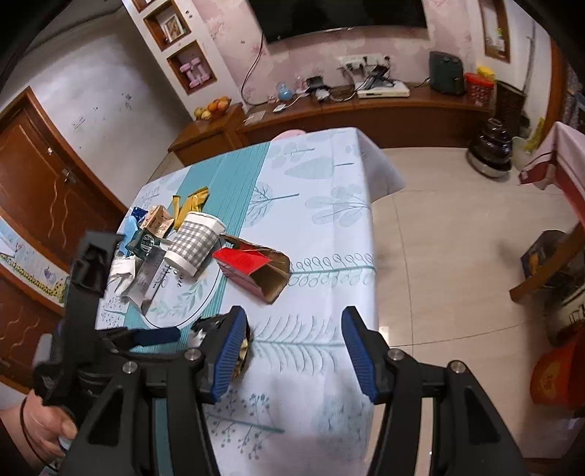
Checking: how far is pixel (x=252, y=65) from my camera right now in mm? No need to be exact.

1174 millimeters.

Give the 3D distance separating pixel (x=252, y=65) and pixel (x=450, y=257). [mm] No need to be exact.

1727 millimeters.

does the camera sit more than 200 millimeters from pixel (x=288, y=172)

Yes.

From this vantage point, how far off is pixel (x=351, y=291) in mm? No need to be exact.

230 millimeters.

Tell me how far into the scene pixel (x=324, y=189) sits, measured from the camera. [mm] No need to be exact.

319 millimeters.

Compare pixel (x=275, y=260) with pixel (x=166, y=236): which one is closer to the camera?

Pixel (x=275, y=260).

